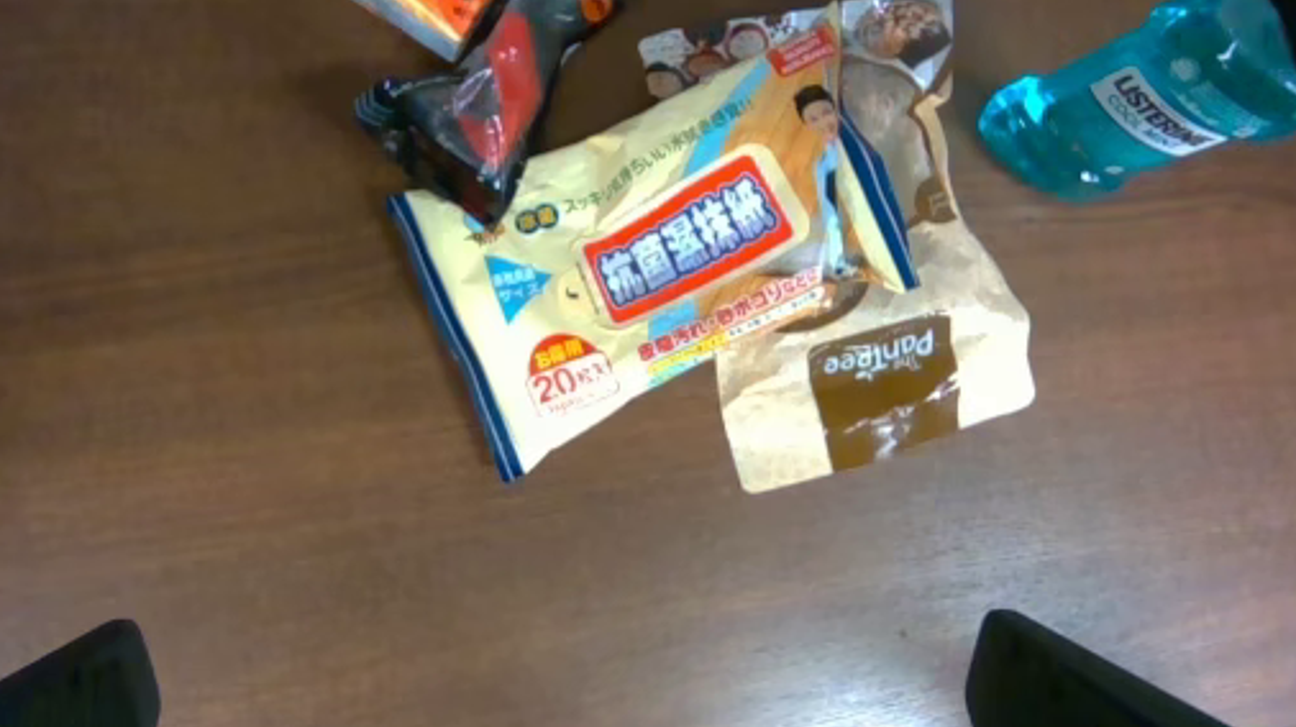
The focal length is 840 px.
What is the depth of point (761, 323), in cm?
34.3
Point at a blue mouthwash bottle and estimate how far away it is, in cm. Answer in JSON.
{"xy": [1199, 83], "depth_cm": 34.9}
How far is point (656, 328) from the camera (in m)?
0.352
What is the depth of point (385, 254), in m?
0.379
